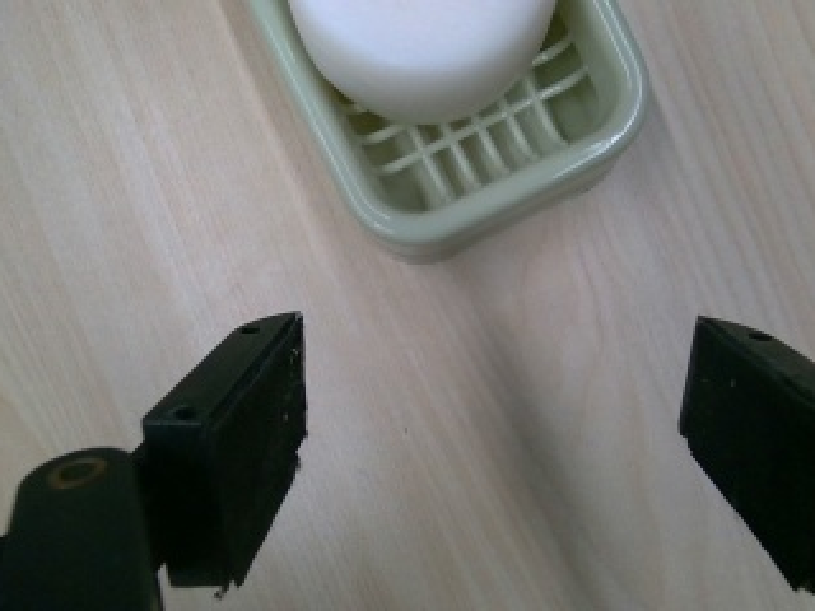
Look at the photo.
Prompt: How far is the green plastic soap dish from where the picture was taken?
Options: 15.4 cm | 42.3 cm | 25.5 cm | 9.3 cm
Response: 15.4 cm

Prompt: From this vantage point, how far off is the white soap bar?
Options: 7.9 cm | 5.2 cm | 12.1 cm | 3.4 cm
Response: 12.1 cm

